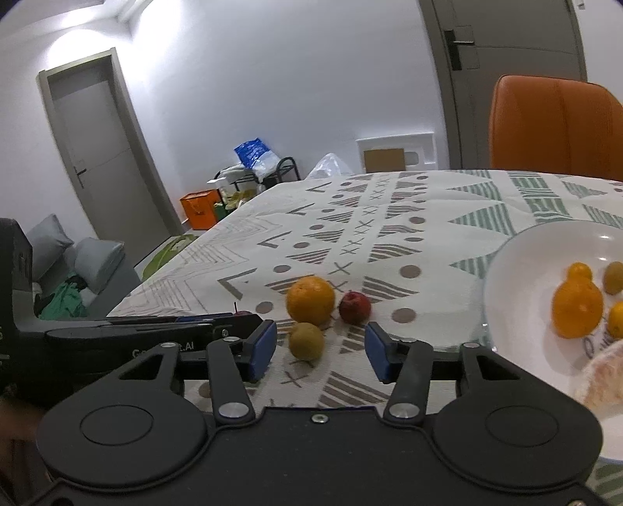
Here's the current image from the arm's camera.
- point [395, 105] distance to camera: 141.2 cm
- which nearer point [143, 156] or point [215, 253]: point [215, 253]
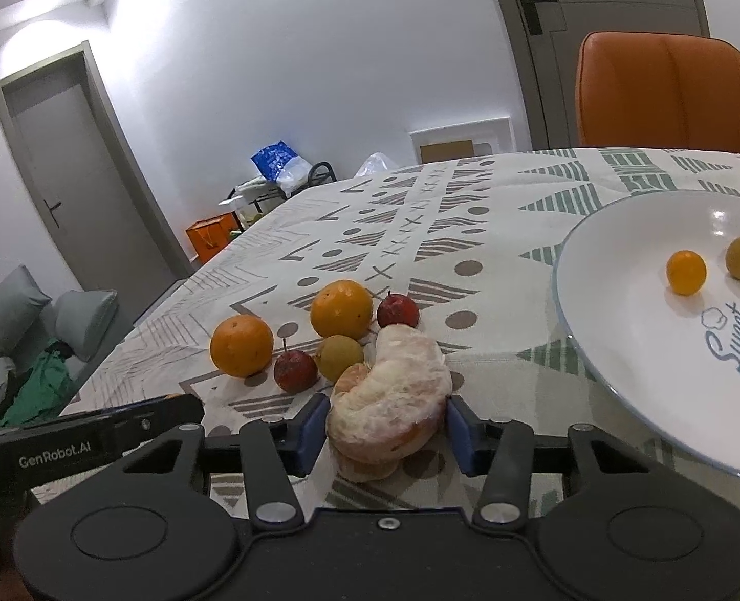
- point [387, 44] distance to camera: 138.8 cm
- which nearer point [566, 385] or point [103, 220]: point [566, 385]
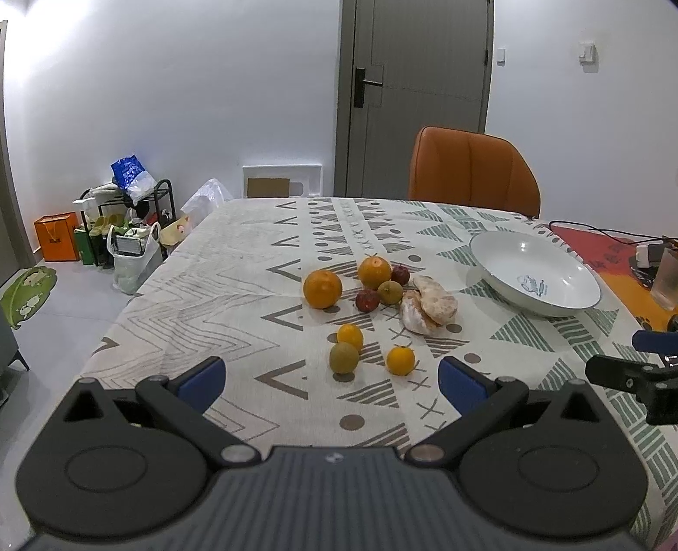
- point [232, 313] distance to camera: 32.0 cm
- which nearer point [502, 421] or point [118, 457]: point [118, 457]
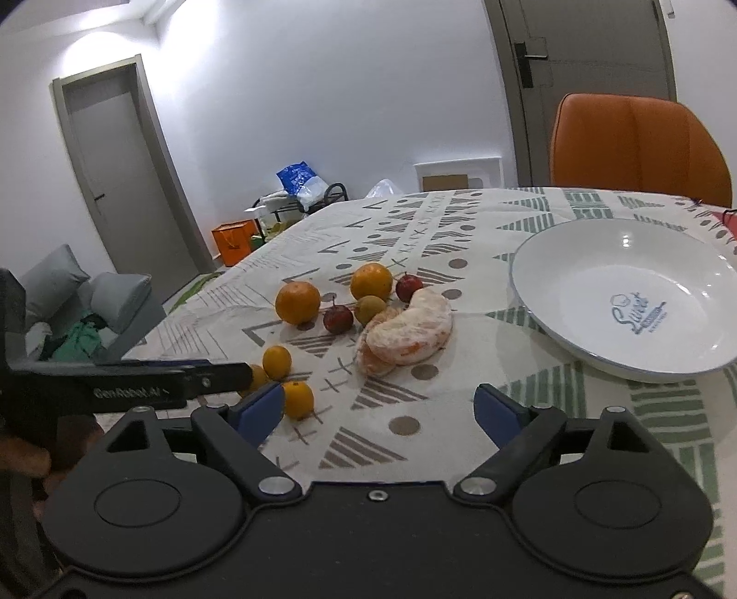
- point [172, 87] distance to camera: 196.1 cm
- which nearer point [165, 223] or point [359, 487]: point [359, 487]
